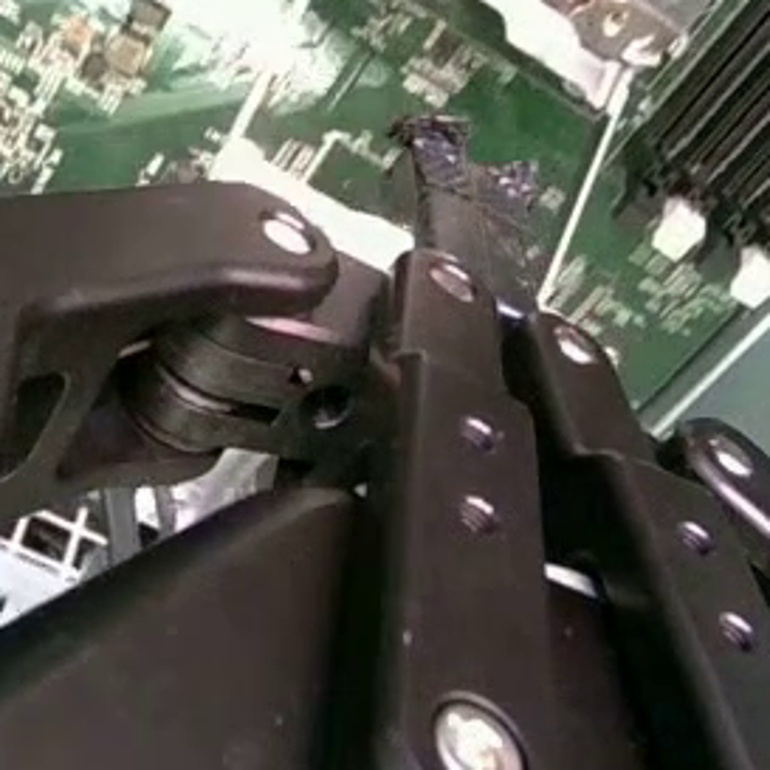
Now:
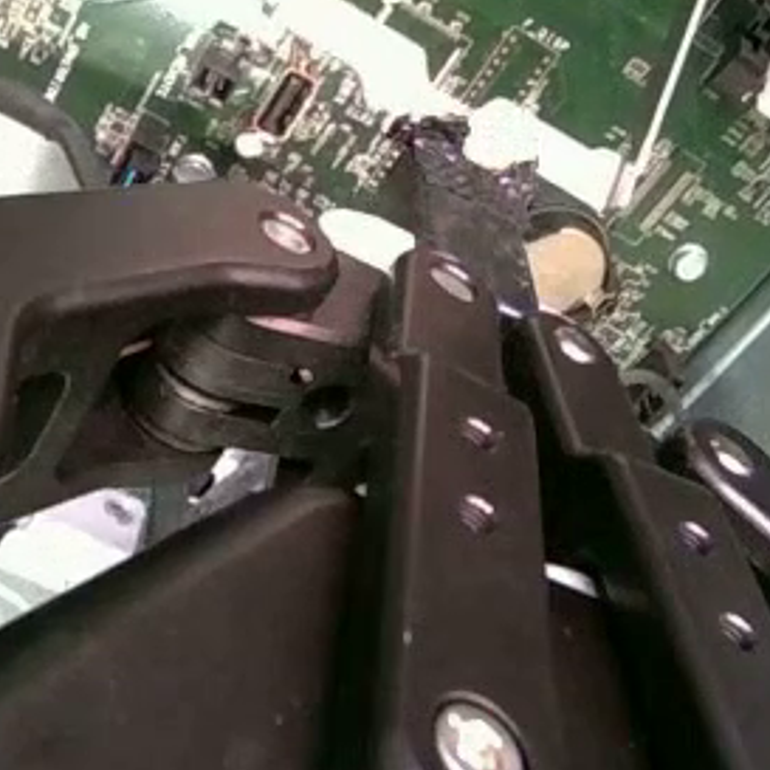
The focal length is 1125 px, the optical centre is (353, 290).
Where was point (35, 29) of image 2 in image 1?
[12, 154]
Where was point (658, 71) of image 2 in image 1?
[570, 200]
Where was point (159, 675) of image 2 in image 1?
on the gripper
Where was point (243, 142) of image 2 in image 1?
hidden
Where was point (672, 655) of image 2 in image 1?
on the gripper
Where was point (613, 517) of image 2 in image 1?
on the gripper
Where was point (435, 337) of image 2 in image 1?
on the gripper
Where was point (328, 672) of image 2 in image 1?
on the gripper
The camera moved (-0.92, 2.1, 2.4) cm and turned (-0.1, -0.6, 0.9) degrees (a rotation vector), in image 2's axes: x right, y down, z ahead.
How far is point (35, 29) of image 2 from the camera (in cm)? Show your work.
Same point in image 1: (12, 154)
Lens distortion: small
Without the rotation = (12, 154) rotated by (0.1, 0.6, -0.9) degrees = (23, 158)
Shift in y = 158 - 29 = 129 px
Pixels from centre = 158 - 290 = -132 px
Depth = (focal length · move down - pixels from centre · move ahead) / shift = (1125 · 2.1 - (-132) · 2.4) / 129 = (2362.5 - (-316.8)) / 129 = 2679.3 / 129 = 20.8 cm
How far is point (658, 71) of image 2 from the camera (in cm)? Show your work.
Same point in image 1: (570, 200)
Lens distortion: small
Without the rotation = (570, 200) rotated by (0.1, 0.6, -0.9) degrees = (581, 194)
Shift in y = 194 - 71 = 123 px
Pixels from centre = 194 - 290 = -96 px
Depth = (focal length · move down - pixels from centre · move ahead) / shift = (1125 · 2.1 - (-96) · 2.4) / 123 = (2362.5 - (-230.4)) / 123 = 2592.9 / 123 = 21.1 cm
